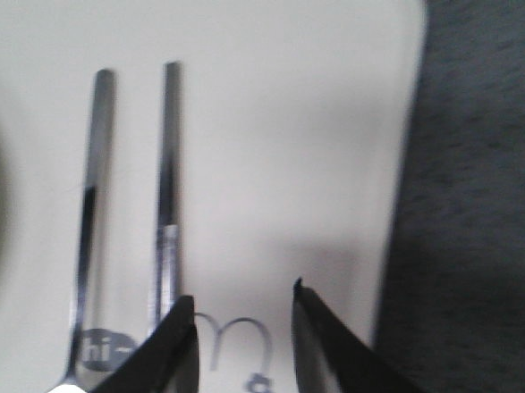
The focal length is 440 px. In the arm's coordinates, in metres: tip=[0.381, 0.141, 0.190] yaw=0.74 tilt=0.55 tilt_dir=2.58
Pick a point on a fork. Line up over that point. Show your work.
Fork: at (68, 392)
Where the gripper would land: (276, 307)
Gap right in the picture ≈ -0.095 m
Gap up in the picture ≈ -0.035 m
Picture right, in the arm's axes = (cos(yaw), sin(yaw)) = (cos(0.74), sin(0.74)) = (0.738, 0.674)
Picture up, in the arm's axes = (-sin(yaw), cos(yaw)) = (-0.674, 0.738)
Move = gap right × picture right + gap up × picture up = -0.095 × (0.738, 0.674) + (-0.035) × (-0.674, 0.738) = (-0.047, -0.090) m
Target = tip + move = (0.381, 0.141) + (-0.047, -0.090) = (0.334, 0.051) m
Length of the move = √((-0.047)² + (-0.090)²) = 0.102 m
Lined up already (within 0.02 m)? 0.102 ≥ 0.02, so no
